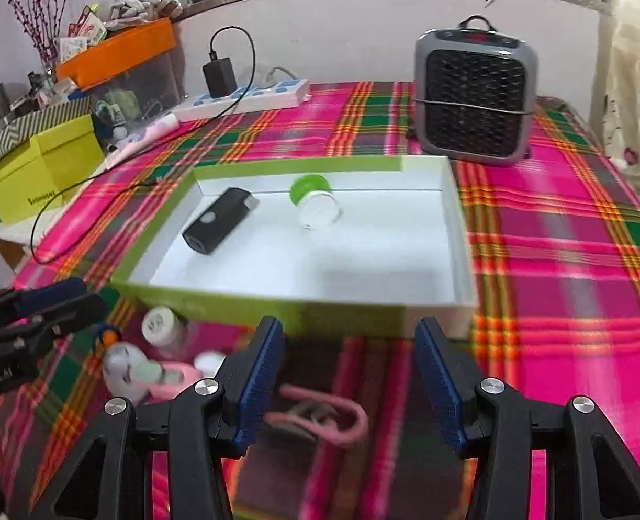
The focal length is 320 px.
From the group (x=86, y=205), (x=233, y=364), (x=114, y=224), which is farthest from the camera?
(x=86, y=205)

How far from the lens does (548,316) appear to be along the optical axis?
0.167 metres

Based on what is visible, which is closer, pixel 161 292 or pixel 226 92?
pixel 161 292

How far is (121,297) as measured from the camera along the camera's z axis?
241 mm

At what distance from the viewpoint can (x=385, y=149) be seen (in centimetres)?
32.3

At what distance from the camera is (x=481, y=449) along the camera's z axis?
6.2 centimetres

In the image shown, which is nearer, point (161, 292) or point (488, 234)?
point (161, 292)

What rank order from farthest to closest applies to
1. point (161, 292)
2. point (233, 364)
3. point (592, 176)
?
1. point (592, 176)
2. point (161, 292)
3. point (233, 364)

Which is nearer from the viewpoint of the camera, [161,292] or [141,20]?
[161,292]

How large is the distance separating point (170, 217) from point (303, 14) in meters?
0.495

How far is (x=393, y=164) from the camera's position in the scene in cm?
25.3

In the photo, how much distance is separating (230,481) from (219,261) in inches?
6.41

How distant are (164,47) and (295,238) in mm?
590

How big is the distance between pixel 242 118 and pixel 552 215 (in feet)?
1.449

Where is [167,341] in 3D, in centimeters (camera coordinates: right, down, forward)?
(-10.0, 5.4, 19.0)

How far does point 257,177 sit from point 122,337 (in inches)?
7.26

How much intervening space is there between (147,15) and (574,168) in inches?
29.36

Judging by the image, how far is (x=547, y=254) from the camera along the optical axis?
0.650 feet

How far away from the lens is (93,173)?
0.463 metres

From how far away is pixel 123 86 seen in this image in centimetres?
48.5

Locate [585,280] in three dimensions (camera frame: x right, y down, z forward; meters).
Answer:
(0.191, 0.018, 0.175)

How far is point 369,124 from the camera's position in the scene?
0.377m

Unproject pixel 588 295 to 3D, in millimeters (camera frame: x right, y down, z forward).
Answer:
(187, 28, 167)
